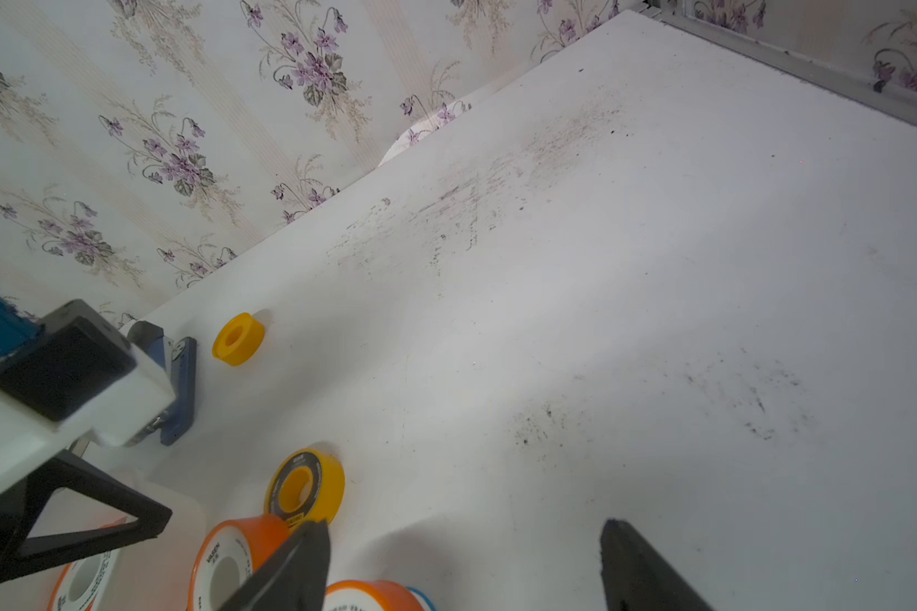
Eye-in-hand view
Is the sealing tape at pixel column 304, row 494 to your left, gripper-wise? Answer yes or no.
Yes
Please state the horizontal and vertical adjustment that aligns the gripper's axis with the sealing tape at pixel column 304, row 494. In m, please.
Left 0.11 m, then down 0.12 m
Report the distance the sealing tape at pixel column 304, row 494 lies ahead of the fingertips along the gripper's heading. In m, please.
Approximately 0.12 m
